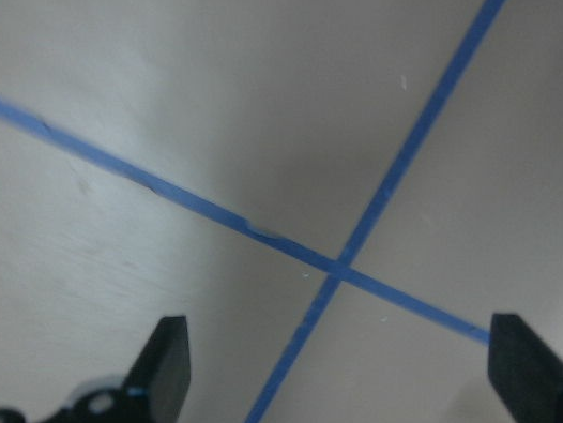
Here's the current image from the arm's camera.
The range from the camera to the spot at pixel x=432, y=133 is 28.6 centimetres.
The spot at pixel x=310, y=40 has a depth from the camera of 27.0 centimetres.
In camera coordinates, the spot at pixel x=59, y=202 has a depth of 30.2 centimetres.
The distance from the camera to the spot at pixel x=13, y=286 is 32.1 centimetres.
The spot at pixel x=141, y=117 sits 28.5 centimetres from the camera.
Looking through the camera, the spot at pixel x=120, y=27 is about 26.9 centimetres away.
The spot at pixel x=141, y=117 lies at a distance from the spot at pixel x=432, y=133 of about 16.6 centimetres.
